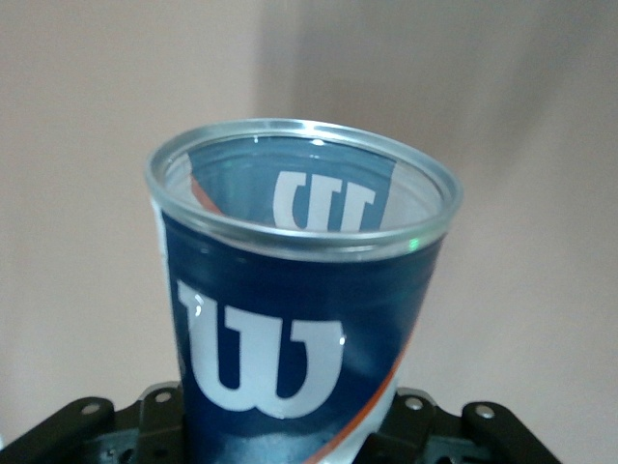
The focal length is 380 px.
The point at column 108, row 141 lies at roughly 212 millimetres from the camera.
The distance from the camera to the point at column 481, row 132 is 176 millimetres.
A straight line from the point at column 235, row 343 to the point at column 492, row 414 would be 76 millimetres long.
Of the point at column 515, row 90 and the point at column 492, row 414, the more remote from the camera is the point at column 515, row 90.
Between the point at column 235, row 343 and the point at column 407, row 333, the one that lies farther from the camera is the point at column 407, row 333.
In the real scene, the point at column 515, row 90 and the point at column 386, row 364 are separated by 136 millimetres, point to point.
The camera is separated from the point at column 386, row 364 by 108 millimetres.
